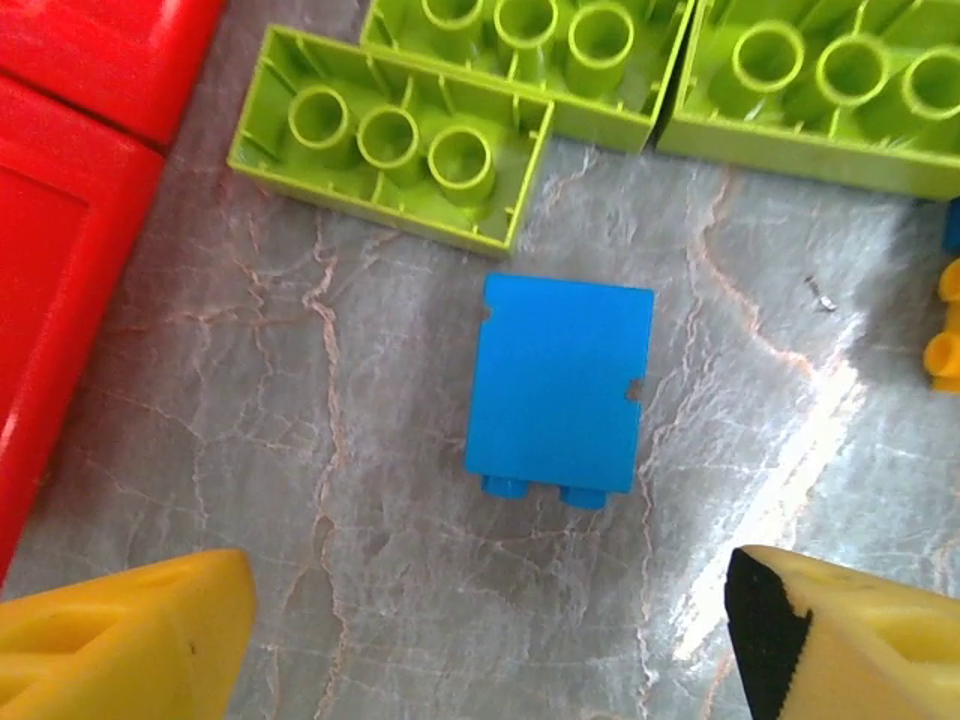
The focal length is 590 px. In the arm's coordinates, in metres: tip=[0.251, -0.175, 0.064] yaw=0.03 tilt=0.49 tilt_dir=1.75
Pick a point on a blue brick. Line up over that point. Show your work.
Blue brick: pixel (558, 383)
Going straight down, the gripper lands at: (498, 511)
Gap right in the picture ~ 0.014 m
Gap up in the picture ~ 0.031 m
Picture right, in the arm's axes = (cos(yaw), sin(yaw)) = (cos(0.03), sin(0.03)) = (1.000, 0.030)
Picture up, in the arm's axes = (-sin(yaw), cos(yaw)) = (-0.030, 1.000)
Move = gap right * picture right + gap up * picture up = 0.014 * (1.000, 0.030) + 0.031 * (-0.030, 1.000) = (0.013, 0.031) m
Goal = tip + move = (0.251, -0.175) + (0.013, 0.031) = (0.264, -0.144) m
Length of the move = sqrt(0.013**2 + 0.031**2) = 0.034 m
Lined up already (within 0.02 m)? 0.034 >= 0.02, so no
